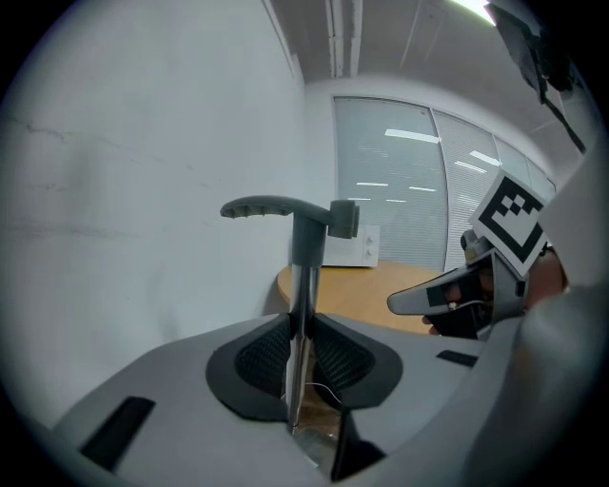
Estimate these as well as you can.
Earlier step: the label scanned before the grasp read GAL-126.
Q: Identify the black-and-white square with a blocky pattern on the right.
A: It is a printed fiducial marker used for visual tracking.
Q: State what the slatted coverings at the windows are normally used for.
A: Blocking light and giving privacy
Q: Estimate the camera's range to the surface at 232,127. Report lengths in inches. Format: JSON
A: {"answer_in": 11.2}
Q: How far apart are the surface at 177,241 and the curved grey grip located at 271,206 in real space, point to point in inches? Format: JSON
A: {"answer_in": 8.5}
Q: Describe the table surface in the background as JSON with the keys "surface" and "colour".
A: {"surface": "table top", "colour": "light brown"}
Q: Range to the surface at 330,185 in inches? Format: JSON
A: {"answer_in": 44.7}
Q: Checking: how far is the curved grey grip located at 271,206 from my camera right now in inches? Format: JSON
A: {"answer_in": 3.5}
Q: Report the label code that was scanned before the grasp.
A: GAL-126
